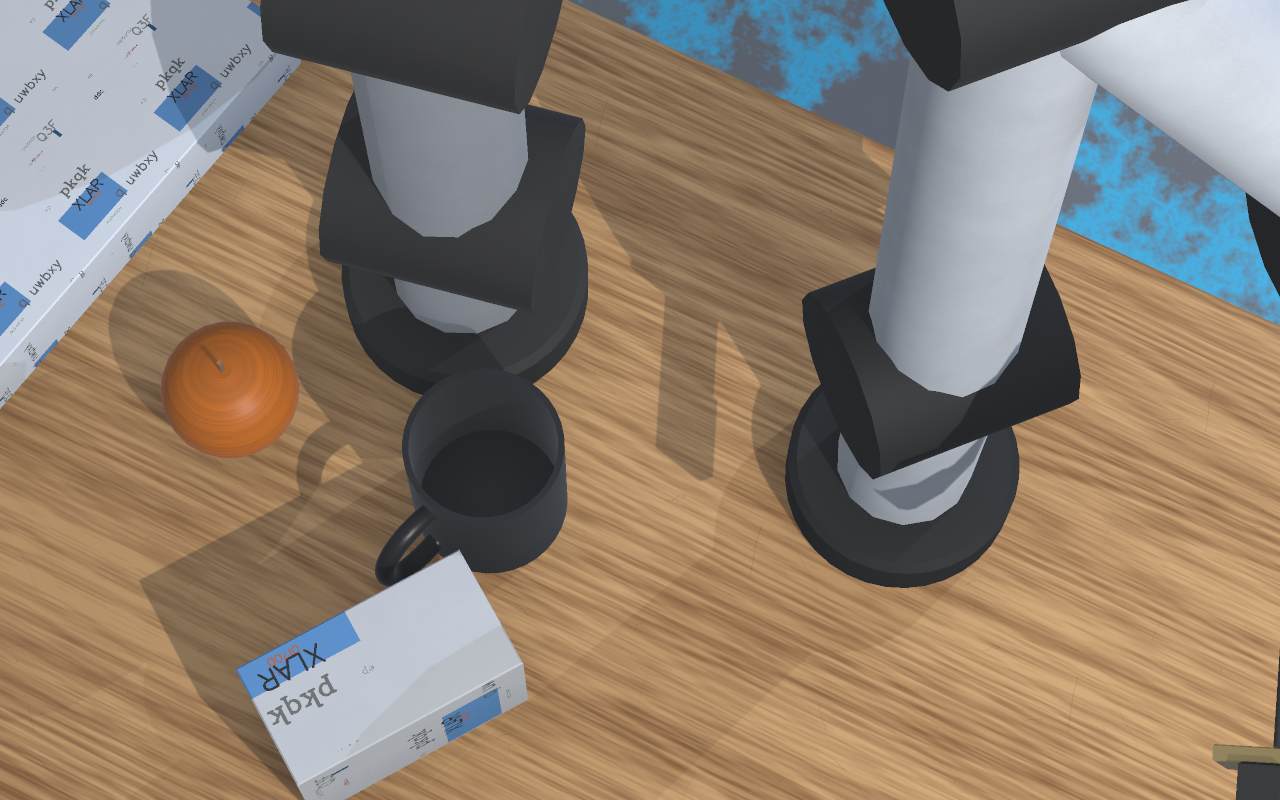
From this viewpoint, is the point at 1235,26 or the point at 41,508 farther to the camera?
the point at 41,508

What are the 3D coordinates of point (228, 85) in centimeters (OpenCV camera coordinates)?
(-20.9, -16.0, 148.2)

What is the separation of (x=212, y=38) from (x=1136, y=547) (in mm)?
534

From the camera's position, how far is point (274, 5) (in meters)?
1.115

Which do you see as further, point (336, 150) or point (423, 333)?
point (423, 333)

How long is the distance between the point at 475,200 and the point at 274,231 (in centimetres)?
24.0

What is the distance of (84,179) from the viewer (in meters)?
1.465

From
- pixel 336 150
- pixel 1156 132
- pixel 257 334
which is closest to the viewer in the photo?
pixel 336 150

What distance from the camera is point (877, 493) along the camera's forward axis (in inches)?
54.47

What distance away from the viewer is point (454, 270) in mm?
1335

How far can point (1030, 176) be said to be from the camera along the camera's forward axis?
40.83 inches

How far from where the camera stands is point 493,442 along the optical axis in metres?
1.461

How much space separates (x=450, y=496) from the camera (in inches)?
57.16

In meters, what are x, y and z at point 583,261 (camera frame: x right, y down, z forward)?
(-0.028, -0.069, 1.461)

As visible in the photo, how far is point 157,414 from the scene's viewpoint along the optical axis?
1469 millimetres

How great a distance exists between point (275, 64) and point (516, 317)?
189 millimetres

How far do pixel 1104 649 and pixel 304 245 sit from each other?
0.453 m
